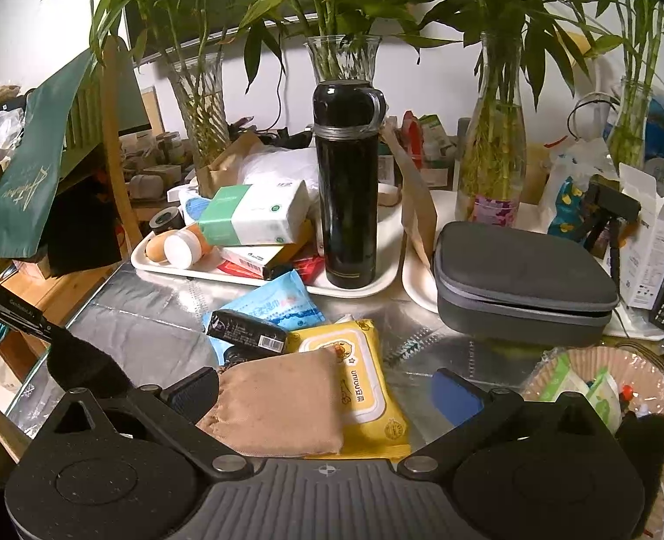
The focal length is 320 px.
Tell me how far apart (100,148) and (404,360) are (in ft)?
2.57

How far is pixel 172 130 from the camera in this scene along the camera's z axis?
43.01 inches

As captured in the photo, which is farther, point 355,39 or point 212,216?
point 212,216

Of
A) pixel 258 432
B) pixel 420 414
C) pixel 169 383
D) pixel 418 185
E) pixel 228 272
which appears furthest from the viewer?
pixel 228 272

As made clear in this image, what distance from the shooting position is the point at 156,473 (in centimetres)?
4.5

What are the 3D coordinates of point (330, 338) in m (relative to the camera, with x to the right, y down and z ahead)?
(-0.002, 0.063, 0.296)

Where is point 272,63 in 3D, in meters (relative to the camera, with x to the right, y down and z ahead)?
(-0.187, -0.669, 0.893)

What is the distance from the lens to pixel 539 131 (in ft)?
2.38

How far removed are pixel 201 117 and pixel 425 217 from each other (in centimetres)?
40.2

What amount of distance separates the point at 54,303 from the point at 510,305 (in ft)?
2.56

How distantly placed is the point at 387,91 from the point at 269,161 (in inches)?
20.53

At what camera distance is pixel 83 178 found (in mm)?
588

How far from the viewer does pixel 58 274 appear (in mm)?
526

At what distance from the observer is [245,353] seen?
0.29 metres

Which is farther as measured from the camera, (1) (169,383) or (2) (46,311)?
(2) (46,311)

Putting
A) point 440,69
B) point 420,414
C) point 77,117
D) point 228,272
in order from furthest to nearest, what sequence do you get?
point 440,69, point 77,117, point 228,272, point 420,414

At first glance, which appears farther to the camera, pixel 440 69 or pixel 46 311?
pixel 440 69

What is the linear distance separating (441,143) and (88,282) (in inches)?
34.69

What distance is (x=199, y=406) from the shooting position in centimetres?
10.2

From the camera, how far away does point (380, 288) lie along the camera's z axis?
14.92 inches

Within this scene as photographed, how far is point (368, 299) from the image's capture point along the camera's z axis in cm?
38.8

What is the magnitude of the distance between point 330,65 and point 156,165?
2.911 ft

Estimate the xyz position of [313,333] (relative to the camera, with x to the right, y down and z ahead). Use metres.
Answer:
(-0.018, 0.060, 0.307)
